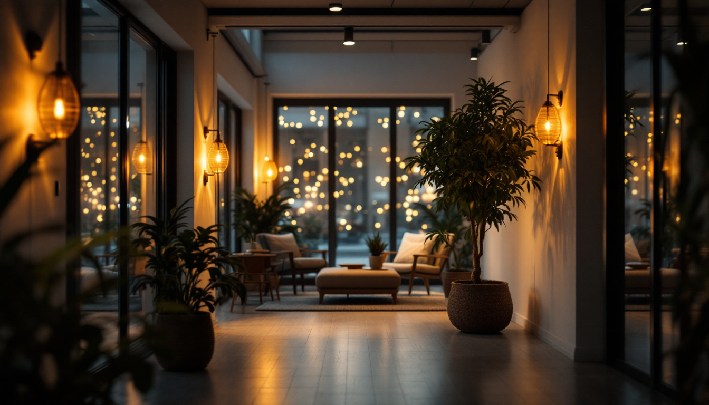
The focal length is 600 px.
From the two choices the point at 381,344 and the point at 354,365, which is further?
the point at 381,344

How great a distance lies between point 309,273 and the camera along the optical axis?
9.72 metres

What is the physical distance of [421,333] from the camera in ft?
18.9

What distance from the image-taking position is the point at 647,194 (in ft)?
12.9

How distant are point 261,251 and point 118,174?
3723 mm

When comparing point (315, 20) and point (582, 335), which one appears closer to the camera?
point (582, 335)

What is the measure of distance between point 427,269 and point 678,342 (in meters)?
5.16

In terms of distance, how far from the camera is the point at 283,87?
32.5 ft

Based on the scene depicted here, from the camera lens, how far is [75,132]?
364cm

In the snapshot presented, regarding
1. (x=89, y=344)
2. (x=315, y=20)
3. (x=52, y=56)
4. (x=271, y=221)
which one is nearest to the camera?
(x=89, y=344)

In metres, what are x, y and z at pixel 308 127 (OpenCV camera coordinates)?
(-0.78, -1.27, 10.25)

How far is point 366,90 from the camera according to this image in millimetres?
9883

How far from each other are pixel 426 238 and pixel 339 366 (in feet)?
8.85

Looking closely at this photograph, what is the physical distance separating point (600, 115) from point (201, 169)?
374 cm

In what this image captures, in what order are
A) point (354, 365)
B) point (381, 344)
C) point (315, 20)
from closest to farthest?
point (354, 365), point (381, 344), point (315, 20)

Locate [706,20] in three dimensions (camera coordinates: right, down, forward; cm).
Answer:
(185, -96, 318)

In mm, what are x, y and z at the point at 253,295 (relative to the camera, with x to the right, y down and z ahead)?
(-1433, 1321, 8578)

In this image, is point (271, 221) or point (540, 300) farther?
point (271, 221)

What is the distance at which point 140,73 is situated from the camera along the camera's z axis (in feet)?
16.6

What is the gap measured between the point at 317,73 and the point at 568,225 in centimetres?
602

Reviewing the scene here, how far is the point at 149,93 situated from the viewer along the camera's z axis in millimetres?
5332

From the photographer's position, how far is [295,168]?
1024cm

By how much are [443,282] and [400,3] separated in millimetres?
3743
